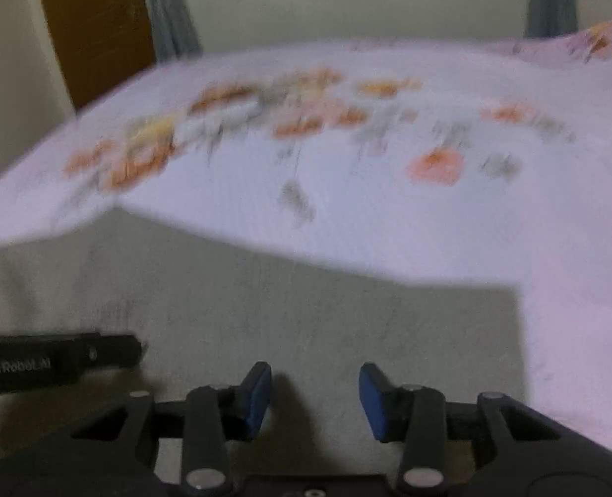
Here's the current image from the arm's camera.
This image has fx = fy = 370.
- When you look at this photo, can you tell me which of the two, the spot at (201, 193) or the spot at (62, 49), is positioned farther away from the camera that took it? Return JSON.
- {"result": "spot at (62, 49)"}
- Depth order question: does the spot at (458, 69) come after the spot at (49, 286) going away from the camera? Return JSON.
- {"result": true}
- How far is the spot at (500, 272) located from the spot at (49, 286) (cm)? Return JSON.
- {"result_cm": 36}
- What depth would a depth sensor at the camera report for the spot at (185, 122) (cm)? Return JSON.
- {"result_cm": 55}
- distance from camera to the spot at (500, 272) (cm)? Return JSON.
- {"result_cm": 22}
